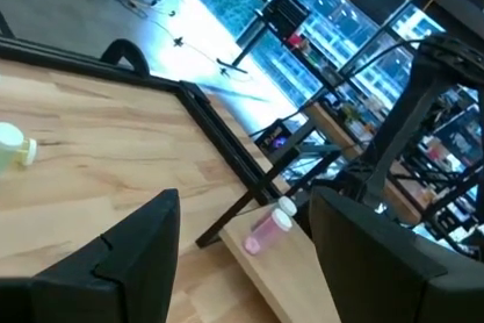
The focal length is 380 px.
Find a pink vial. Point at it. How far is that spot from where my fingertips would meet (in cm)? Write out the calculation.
Where the fingertips would meet: pixel (245, 205), depth ≈ 11.0 cm
Pink vial: pixel (265, 235), depth ≈ 45.0 cm
Forward = object depth - fingertip depth = 45.0 - 11.0 = 34.0 cm
Right of the fingertips ≈ 5.5 cm
Down from the fingertips ≈ 9.5 cm
Total distance = √(forward² + right² + down²) = √(34.0² + 5.5² + 9.5²) = 35.7 cm
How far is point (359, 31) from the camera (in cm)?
392.5
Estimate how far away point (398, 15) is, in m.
3.785
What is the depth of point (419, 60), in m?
0.584
